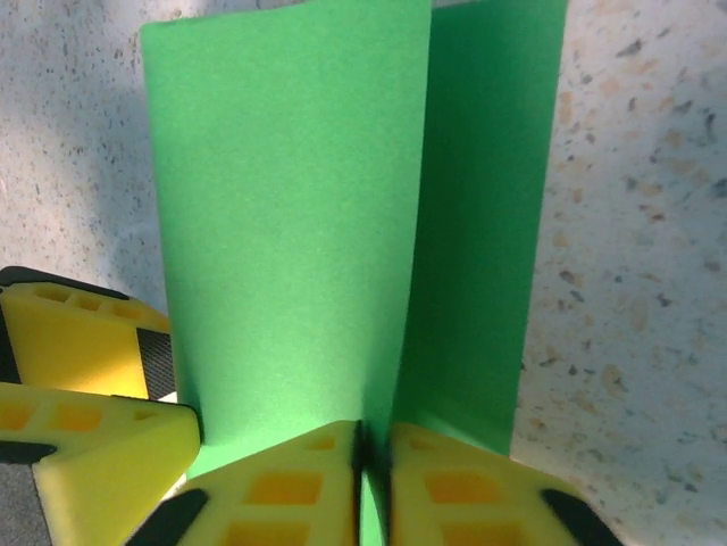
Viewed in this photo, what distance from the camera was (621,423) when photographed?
0.078 meters

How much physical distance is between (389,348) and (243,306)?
0.128ft

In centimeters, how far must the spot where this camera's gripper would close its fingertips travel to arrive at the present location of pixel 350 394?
1.2

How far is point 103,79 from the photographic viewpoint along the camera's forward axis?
163 mm

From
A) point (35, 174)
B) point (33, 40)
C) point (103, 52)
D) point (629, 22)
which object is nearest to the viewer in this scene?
point (629, 22)

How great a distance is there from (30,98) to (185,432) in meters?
0.195

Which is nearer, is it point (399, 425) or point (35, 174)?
point (399, 425)

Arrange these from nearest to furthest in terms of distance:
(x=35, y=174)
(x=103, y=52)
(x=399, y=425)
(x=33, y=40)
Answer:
(x=399, y=425)
(x=103, y=52)
(x=33, y=40)
(x=35, y=174)

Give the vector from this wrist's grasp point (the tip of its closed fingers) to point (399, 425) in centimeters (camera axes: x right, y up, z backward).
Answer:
(0.5, 0.6, 0.8)

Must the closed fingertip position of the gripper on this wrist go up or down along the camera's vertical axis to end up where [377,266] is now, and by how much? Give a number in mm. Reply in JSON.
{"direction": "up", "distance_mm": 37}

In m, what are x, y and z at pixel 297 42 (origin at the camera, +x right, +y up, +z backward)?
(-0.014, 0.047, -0.089)

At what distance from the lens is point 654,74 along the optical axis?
0.212 ft

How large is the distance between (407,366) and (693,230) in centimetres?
5.9

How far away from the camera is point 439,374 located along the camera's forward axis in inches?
3.81

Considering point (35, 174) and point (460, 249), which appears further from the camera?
point (35, 174)

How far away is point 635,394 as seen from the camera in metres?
0.075

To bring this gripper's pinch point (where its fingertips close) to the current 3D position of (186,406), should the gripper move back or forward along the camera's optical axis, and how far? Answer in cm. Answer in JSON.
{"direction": "forward", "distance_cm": 2.6}

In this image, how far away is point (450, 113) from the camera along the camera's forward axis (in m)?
0.084

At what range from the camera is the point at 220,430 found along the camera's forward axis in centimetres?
12.0

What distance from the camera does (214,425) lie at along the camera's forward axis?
121 millimetres

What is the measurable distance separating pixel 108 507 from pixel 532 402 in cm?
9.3

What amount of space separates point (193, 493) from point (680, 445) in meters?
0.078

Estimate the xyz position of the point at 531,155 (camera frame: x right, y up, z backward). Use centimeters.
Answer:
(2.9, 2.1, -7.7)

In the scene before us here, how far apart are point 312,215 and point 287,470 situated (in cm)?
5.0

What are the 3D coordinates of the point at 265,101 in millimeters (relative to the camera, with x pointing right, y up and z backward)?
(-21, 38, -95)

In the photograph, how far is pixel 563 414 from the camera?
0.084m

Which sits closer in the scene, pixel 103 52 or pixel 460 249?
pixel 460 249
